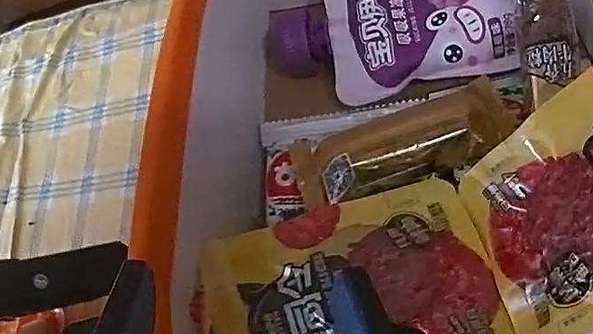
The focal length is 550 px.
1. As the image shows it, is the yellow-and-blue checked cloth located at x=4, y=147 left or right of the gold-edged snack packet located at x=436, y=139?
Left.
2. In the frame, which way do you look from the yellow-and-blue checked cloth located at x=4, y=147 to find the purple grape pouch: down or up?
Up.
3. Is the gold-edged snack packet less than 5 cm wide?
Yes.
4. Relative to the purple grape pouch, tell me if the yellow-and-blue checked cloth located at x=4, y=147 is right or left in the image.
Left.
5. Which direction in the image, down or up, should the gold-edged snack packet be moved toward the purple grape pouch?
Up.
6. Is the yellow-and-blue checked cloth located at x=4, y=147 closer to the camera or farther from it than the gold-edged snack packet?
Farther.
